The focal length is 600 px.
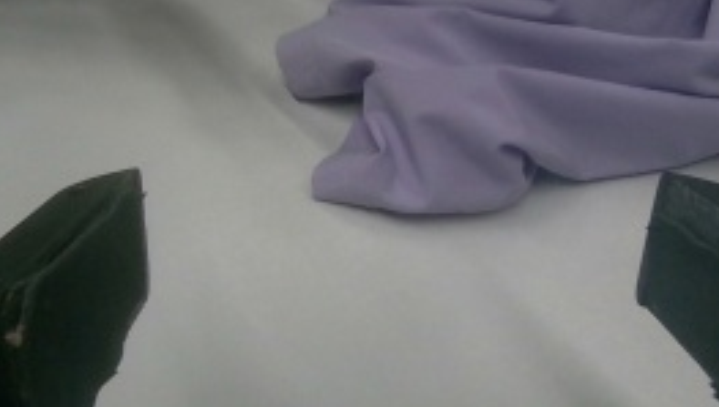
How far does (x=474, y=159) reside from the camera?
0.199 meters

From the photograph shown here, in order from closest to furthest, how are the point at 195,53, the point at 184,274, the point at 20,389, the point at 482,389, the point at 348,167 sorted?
the point at 20,389 → the point at 482,389 → the point at 184,274 → the point at 348,167 → the point at 195,53

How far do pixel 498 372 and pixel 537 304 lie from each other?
1.14 inches

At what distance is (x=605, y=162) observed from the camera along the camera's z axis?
0.228 m

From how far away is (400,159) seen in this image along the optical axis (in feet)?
0.674

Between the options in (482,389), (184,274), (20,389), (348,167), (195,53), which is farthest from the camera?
(195,53)

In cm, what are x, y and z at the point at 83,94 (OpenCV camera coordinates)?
(-12.3, -4.9, 25.6)

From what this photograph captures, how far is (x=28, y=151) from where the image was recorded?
0.226 m

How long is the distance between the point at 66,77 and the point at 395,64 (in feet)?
0.507

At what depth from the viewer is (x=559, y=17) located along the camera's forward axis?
223 millimetres

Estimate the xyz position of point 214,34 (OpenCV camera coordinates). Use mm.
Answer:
(-76, -88, 302)

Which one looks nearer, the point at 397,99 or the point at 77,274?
the point at 77,274

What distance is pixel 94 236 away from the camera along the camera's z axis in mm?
74

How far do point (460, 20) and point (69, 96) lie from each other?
17.1 centimetres

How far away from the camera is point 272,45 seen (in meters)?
0.297

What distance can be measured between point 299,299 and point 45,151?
0.405 feet

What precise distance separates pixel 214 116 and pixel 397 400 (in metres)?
0.144

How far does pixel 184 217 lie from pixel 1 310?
149 mm

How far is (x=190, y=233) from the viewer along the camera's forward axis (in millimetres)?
201

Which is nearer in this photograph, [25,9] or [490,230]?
[490,230]

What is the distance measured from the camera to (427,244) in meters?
0.204

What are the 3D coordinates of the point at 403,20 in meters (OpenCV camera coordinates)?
(0.018, -0.075, 0.240)

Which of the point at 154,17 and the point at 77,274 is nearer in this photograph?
the point at 77,274
